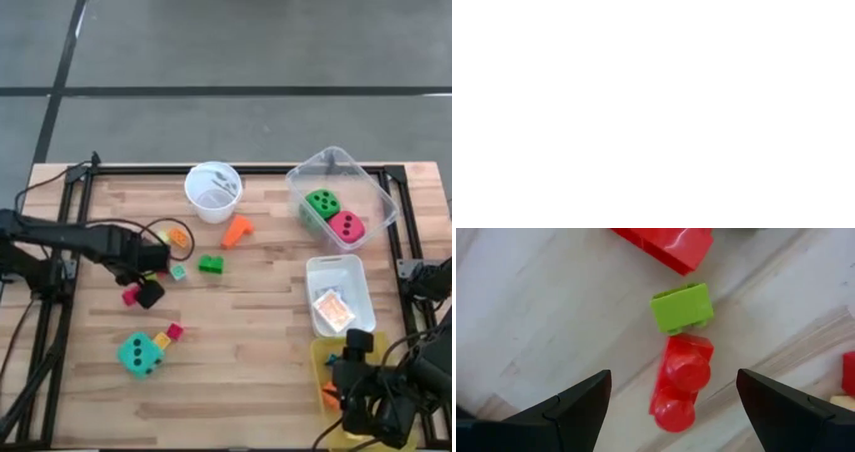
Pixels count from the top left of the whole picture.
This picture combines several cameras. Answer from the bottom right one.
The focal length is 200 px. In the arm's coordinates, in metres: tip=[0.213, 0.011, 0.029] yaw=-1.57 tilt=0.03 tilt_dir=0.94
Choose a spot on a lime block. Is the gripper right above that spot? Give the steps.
Lime block: at (681, 307)
Where the gripper would land: (675, 376)
Error right in the image ≈ 0.003 m
Error up in the image ≈ 0.036 m
Image right, in the arm's axes = (cos(yaw), sin(yaw)) = (cos(-1.57), sin(-1.57)) = (0.001, -1.000)
Image up, in the arm's axes = (-sin(yaw), cos(yaw)) = (1.000, 0.001)
Move = error right × image right + error up × image up = 0.003 × (0.001, -1.000) + 0.036 × (1.000, 0.001) = (0.036, -0.003) m
New position = tip + move = (0.213, 0.011) + (0.036, -0.003) = (0.249, 0.008) m
Length of the move = √(0.036² + (-0.003)²) = 0.036 m
Lined up (within 0.02 m)? 0.036 ≥ 0.02, so no
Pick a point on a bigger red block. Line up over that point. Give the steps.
Bigger red block: at (665, 247)
Where the gripper would land: (675, 376)
Error right in the image ≈ -0.006 m
Error up in the image ≈ 0.066 m
Image right, in the arm's axes = (cos(yaw), sin(yaw)) = (cos(-1.57), sin(-1.57)) = (0.001, -1.000)
Image up, in the arm's axes = (-sin(yaw), cos(yaw)) = (1.000, 0.001)
Move = error right × image right + error up × image up = -0.006 × (0.001, -1.000) + 0.066 × (1.000, 0.001) = (0.066, 0.006) m
New position = tip + move = (0.213, 0.011) + (0.066, 0.006) = (0.279, 0.017) m
Length of the move = √(0.066² + 0.006²) = 0.066 m
Lined up before the move (within 0.02 m)? 0.066 ≥ 0.02, so no
